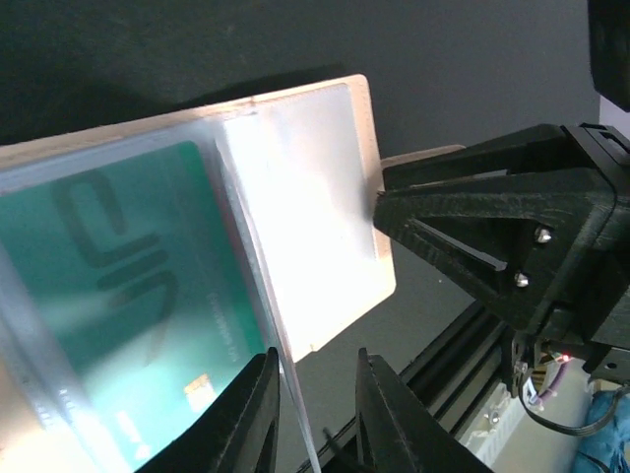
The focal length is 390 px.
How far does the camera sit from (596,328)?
128mm

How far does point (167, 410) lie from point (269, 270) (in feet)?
0.178

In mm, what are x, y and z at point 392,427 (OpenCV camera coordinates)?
(12, 29, 60)

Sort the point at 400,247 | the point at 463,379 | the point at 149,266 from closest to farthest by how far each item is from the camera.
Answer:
the point at 149,266, the point at 400,247, the point at 463,379

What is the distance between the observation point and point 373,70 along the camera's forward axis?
0.178 meters

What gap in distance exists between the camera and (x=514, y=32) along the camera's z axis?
28.3 centimetres

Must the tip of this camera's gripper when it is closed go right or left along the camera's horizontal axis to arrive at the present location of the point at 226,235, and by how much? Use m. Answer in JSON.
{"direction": "left", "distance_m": 0.029}

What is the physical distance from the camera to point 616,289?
120 mm

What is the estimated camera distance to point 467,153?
0.168 m

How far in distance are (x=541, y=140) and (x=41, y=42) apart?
0.566ft

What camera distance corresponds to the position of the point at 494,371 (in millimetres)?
333

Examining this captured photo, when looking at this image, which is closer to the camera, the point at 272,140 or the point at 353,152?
the point at 272,140

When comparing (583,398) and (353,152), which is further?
(583,398)

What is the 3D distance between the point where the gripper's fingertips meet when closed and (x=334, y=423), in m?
0.107

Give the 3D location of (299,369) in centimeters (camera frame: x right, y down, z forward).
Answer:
(-0.7, 5.5, 16.5)

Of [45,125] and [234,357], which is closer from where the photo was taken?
[45,125]

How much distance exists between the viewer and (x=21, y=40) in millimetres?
90

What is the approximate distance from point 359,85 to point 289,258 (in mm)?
76

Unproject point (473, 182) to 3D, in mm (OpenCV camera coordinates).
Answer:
(59, -21, 145)

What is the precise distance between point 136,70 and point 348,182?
3.38 inches

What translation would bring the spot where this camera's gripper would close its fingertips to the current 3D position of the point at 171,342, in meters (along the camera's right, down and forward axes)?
(-0.043, -0.003, 0.018)

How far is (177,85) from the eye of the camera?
0.381 ft

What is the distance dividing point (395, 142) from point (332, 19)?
0.214 ft

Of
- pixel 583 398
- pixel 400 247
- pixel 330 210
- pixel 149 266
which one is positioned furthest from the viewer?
pixel 583 398

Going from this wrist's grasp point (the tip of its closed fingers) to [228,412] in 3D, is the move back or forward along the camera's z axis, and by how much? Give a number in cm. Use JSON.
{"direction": "back", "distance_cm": 3.2}

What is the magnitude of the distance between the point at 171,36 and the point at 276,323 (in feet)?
0.327

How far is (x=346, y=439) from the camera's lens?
0.196 meters
